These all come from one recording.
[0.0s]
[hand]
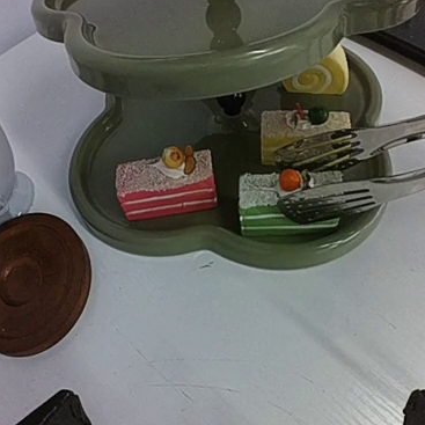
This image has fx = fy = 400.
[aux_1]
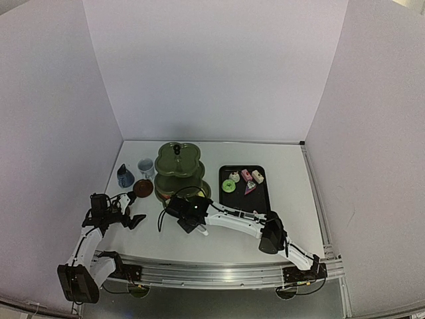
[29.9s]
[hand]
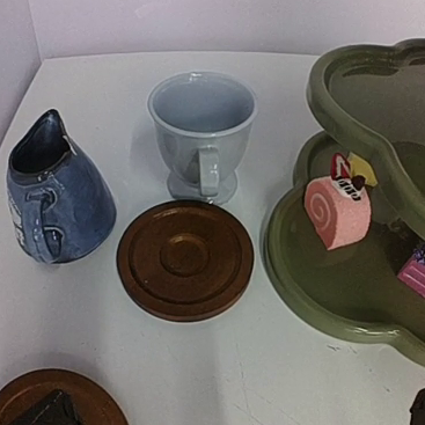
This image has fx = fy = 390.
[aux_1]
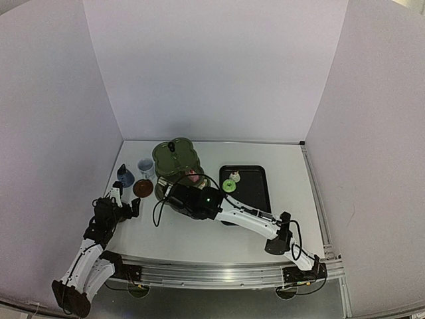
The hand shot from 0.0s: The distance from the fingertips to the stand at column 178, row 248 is 17.5 cm.
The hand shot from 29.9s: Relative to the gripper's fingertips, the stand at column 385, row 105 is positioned 9.8 cm right, 4.6 cm up and 20.7 cm forward.
